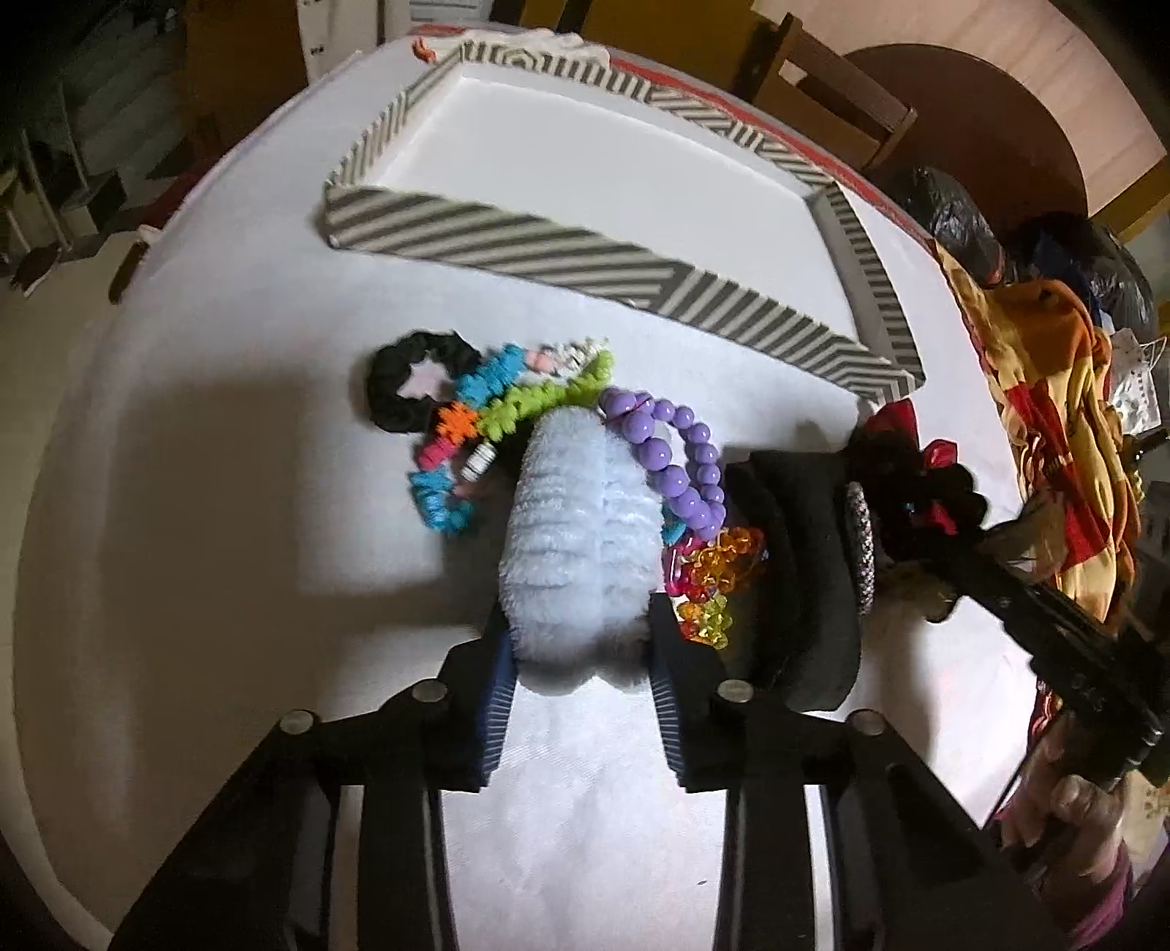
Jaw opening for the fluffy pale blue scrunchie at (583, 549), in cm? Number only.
4.0

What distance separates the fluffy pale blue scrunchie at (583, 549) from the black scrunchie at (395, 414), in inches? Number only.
2.8

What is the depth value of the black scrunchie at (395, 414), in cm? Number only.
12.8

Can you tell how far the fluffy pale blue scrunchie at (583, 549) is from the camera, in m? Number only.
0.108

